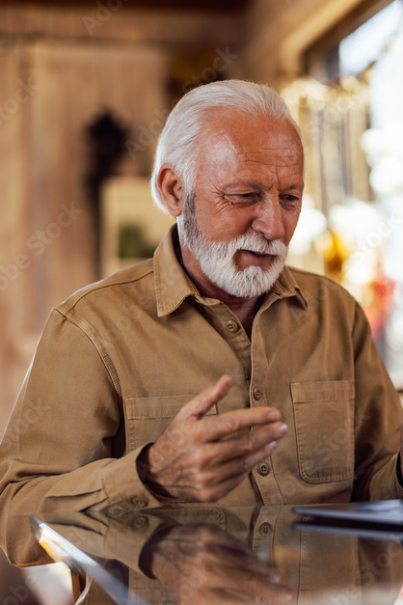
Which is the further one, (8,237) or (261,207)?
(8,237)

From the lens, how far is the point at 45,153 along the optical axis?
5581mm

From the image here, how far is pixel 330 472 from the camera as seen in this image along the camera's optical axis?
1784 millimetres

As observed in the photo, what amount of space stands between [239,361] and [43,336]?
1.16 ft

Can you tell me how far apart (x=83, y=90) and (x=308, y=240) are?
184 cm

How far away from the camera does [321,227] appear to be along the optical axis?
451 centimetres

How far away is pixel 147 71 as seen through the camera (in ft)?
18.9

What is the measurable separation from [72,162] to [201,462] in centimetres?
452

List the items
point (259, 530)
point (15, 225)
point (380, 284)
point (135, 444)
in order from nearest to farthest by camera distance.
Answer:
1. point (259, 530)
2. point (135, 444)
3. point (380, 284)
4. point (15, 225)

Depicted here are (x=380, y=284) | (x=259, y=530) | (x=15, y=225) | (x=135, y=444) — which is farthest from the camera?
(x=15, y=225)

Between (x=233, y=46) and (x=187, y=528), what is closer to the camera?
(x=187, y=528)

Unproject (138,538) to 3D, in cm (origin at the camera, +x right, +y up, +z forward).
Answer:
(-7, -28, 115)

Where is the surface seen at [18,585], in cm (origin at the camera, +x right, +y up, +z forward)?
(-101, -156, 543)

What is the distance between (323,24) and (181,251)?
118 inches

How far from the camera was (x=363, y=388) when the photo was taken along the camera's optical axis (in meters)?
1.93

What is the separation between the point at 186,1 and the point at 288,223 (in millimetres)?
3973

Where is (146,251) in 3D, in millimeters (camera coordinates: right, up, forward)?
(-309, 285, 5469)

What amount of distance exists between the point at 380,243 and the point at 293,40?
140cm

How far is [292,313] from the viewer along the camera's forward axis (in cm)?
191

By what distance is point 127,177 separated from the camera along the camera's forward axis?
217 inches

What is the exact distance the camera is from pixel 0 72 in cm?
560

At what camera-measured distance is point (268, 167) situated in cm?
182

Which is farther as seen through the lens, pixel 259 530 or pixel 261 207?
pixel 261 207
